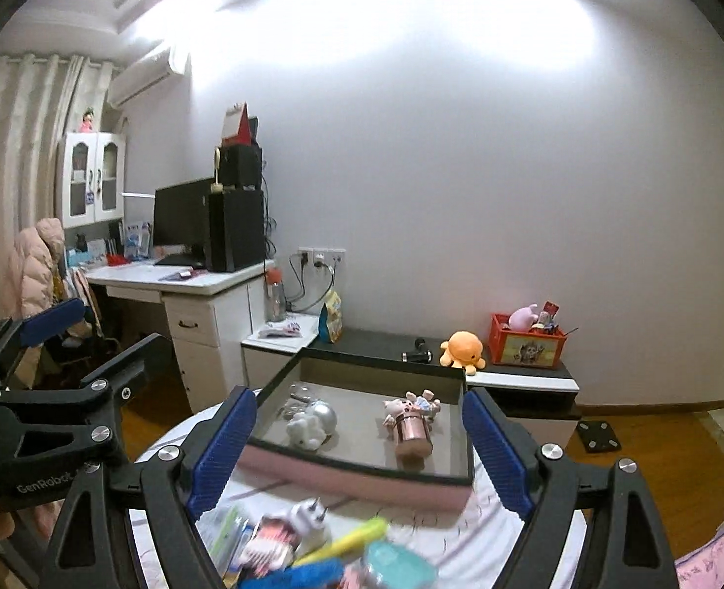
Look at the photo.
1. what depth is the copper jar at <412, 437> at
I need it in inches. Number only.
12.7
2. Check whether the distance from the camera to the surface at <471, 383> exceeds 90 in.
no
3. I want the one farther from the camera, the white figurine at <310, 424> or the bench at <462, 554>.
white figurine
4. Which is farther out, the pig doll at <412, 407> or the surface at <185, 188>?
surface at <185, 188>
